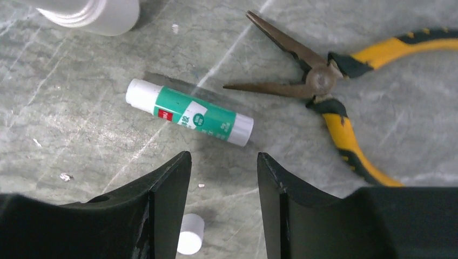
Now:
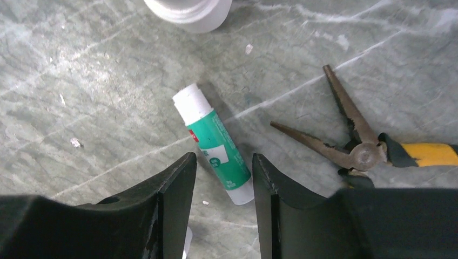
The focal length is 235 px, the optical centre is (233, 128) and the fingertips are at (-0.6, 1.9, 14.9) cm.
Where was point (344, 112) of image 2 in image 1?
[283, 47]
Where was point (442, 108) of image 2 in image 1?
[374, 7]
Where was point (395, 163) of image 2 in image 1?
[350, 74]
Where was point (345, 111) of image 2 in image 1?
[283, 46]
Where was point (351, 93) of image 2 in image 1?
[285, 29]
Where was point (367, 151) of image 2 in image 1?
[321, 74]
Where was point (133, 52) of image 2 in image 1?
[78, 74]
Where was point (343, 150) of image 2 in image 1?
[299, 83]
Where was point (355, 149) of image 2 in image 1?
[309, 77]
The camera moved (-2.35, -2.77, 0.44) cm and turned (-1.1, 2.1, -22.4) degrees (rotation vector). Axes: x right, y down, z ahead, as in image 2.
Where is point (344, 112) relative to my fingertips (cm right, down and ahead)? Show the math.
Same point in image 1: (283, 47)
Lens distortion: small
With the camera's turn undone = (283, 47) rotated by (1.1, -2.1, 22.4) degrees = (302, 66)
Parallax in y = 66 - 112 = -46 px
Pixels from centre = 66 - 128 = -62 px
Depth = (focal length * move down - pixels from centre * move ahead) / parallax = (235 * (-2.77) - (-62) * 0.44) / (-46) = (-650.95 - (-27.28)) / (-46) = -623.67 / (-46) = 13.6 cm
Right of the camera = (x - centre x) * depth / focal length = (344 - 233) * 13.6 / 235 = 6.4 cm
Down from the camera = (y - centre y) * depth / focal length = (112 - 128) * 13.6 / 235 = -0.9 cm
Offset = (right, down, depth) - fingertips = (6.4, -0.9, 13.6) - (-0.6, 1.9, 14.9) = (7.0, -2.8, -1.3) cm
Between the fingers? no
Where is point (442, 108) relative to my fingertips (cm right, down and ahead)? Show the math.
Same point in image 1: (374, 7)
Lens distortion: small
With the camera's turn undone = (374, 7) rotated by (1.1, -2.1, 22.4) degrees = (399, 65)
Parallax in x = 399 - 442 = -43 px
Pixels from centre = 399 - 233 = 166 px
Depth = (focal length * move right - pixels from centre * move ahead) / parallax = (235 * (-2.35) - 166 * 0.44) / (-43) = (-552.25 - 73.04) / (-43) = -625.29 / (-43) = 14.5 cm
Right of the camera: about 13.1 cm
Down from the camera: about -1.2 cm
Offset = (right, down, depth) - fingertips = (13.1, -1.2, 14.5) - (-0.6, 1.9, 14.9) = (13.7, -3.1, -0.4) cm
Between the fingers? no
